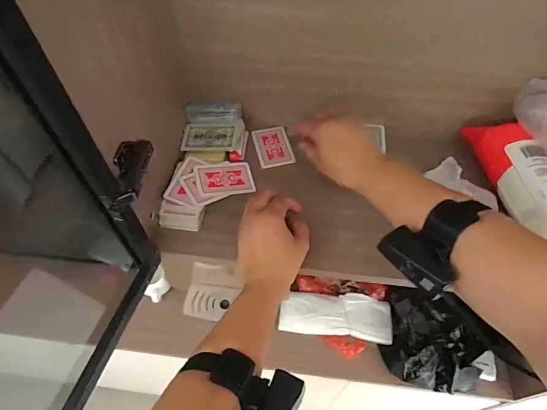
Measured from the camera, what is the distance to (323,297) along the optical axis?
94.9 centimetres

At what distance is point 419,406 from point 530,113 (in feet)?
4.031

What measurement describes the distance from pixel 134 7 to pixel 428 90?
0.440 metres

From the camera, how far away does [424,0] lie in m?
0.514

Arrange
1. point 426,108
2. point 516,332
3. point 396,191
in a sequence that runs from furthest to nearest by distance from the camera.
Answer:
1. point 426,108
2. point 396,191
3. point 516,332

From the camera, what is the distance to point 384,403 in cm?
138.8

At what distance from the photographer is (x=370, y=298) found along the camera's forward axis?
916mm

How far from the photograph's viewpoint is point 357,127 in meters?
0.465

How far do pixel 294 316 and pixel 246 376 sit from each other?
0.607 metres

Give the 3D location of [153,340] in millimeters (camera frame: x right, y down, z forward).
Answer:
(-299, 337, 915)

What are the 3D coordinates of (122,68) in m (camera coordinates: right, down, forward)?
(-0.200, -0.181, 0.488)

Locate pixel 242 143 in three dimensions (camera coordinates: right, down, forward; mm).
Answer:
(-50, -98, 587)

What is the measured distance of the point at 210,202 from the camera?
0.525m

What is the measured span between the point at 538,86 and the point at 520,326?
0.351 metres

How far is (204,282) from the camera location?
2.918 ft

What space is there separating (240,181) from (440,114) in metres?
0.333

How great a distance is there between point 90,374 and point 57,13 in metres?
0.403

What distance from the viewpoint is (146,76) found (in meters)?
0.517

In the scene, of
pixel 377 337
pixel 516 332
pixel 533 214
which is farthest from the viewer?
pixel 377 337

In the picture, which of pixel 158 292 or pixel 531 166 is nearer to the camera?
pixel 531 166

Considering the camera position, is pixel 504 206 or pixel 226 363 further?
pixel 504 206

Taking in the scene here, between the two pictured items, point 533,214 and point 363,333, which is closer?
point 533,214

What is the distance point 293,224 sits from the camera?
489 millimetres
